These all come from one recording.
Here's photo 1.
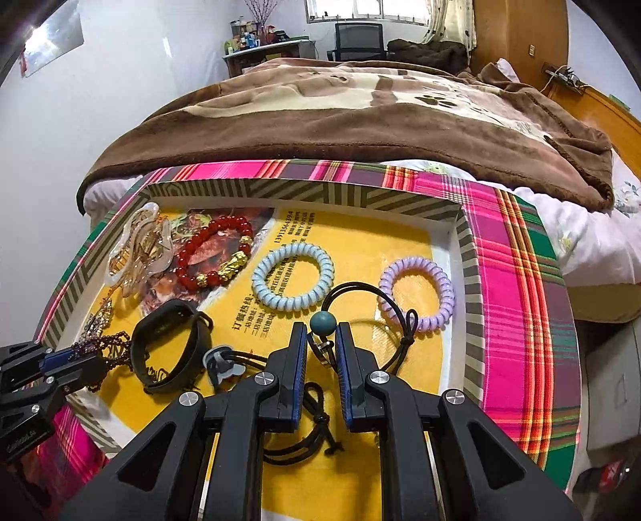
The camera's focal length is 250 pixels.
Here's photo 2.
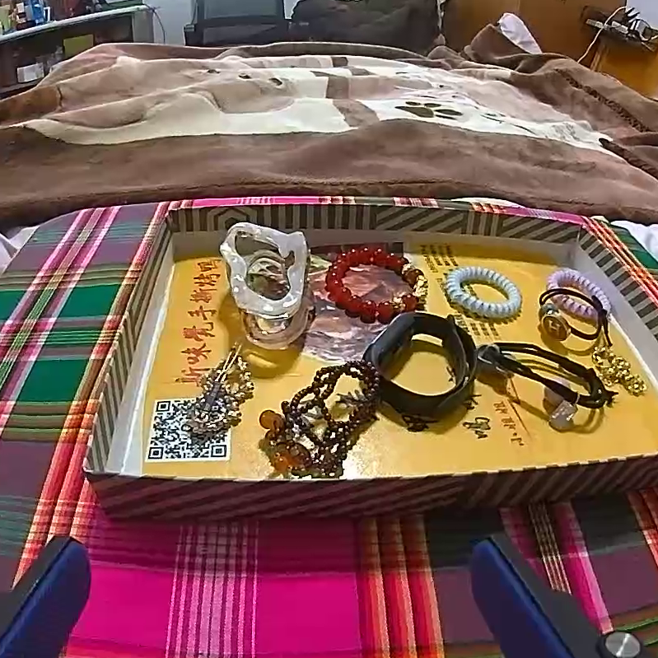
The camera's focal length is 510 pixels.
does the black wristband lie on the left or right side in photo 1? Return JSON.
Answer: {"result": "left"}
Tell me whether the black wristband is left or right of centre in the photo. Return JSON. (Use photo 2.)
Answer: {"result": "right"}
